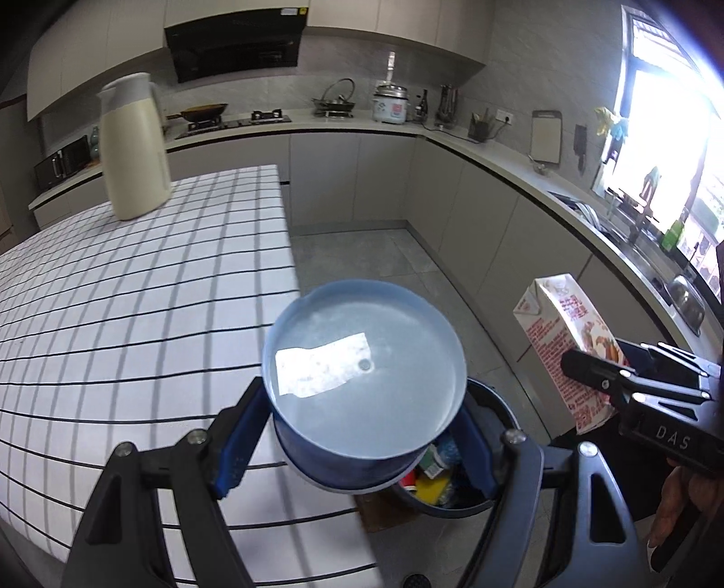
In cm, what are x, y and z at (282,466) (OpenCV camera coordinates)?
(-4.3, 9.5, 14.4)

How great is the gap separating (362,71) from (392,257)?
1.482 metres

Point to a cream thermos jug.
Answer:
[134, 149]

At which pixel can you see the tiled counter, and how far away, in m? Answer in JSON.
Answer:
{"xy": [136, 317], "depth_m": 0.209}

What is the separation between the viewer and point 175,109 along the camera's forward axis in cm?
129.4

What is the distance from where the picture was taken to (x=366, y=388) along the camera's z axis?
0.273 ft

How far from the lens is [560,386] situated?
0.127m

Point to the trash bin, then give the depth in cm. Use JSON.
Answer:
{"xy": [457, 493], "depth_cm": 43.2}

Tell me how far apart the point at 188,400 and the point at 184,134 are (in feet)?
5.918

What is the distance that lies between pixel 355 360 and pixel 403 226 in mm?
2092

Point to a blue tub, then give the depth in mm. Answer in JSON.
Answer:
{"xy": [367, 376], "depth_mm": 86}

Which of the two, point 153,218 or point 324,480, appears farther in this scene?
point 153,218

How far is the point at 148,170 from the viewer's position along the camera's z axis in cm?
32.2

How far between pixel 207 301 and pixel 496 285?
1.323m

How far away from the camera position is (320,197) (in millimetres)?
1700

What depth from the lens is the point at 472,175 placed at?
1.210m

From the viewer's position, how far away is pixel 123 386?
0.525ft

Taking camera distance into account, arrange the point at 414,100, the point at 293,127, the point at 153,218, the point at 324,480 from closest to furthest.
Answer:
the point at 324,480, the point at 153,218, the point at 293,127, the point at 414,100

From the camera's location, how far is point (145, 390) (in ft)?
0.533

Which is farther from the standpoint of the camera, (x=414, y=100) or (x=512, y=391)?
(x=414, y=100)

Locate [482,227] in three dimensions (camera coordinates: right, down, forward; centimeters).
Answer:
(65.2, -41.4, 125.6)
